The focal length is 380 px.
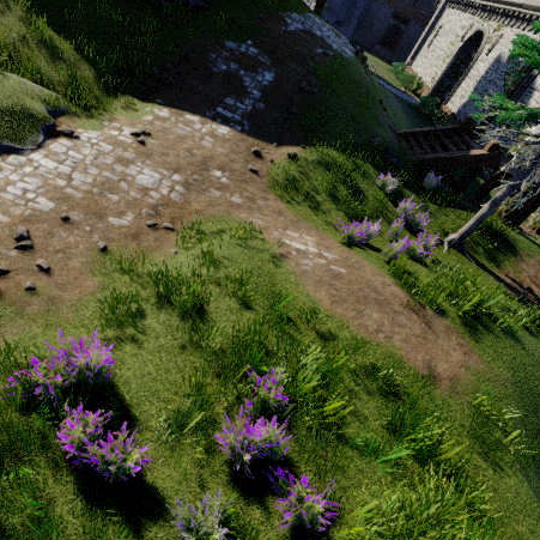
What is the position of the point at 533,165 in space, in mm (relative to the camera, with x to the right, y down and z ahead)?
(6739, -2580, 10848)

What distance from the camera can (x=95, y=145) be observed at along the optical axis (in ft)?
30.0

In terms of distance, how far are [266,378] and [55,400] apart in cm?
246

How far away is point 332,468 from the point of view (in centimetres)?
408

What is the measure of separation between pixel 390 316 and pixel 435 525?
12.7ft

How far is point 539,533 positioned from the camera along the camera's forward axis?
4887 mm

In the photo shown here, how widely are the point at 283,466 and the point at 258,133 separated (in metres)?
10.6

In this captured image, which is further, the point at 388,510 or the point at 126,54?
the point at 126,54

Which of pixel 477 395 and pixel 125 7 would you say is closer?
pixel 477 395

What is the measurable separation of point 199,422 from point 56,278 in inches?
132

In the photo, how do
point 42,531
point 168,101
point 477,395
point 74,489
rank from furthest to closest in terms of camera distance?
point 168,101
point 477,395
point 74,489
point 42,531

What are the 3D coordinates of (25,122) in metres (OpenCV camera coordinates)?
(-5.26, -3.11, 8.27)

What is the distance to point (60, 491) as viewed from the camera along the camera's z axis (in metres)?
3.47

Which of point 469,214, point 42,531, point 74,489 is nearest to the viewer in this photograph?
point 42,531

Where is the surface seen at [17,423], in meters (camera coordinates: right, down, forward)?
(-2.75, 1.67, 3.79)

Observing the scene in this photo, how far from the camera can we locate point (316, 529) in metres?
3.58

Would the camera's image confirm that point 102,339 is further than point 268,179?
No

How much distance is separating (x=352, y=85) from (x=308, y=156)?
15.5 ft

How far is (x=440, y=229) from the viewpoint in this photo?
41.4ft

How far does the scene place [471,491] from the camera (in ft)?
14.7

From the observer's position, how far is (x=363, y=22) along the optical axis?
5593 centimetres

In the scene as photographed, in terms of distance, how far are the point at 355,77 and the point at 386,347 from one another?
13.6m

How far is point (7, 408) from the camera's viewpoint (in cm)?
379
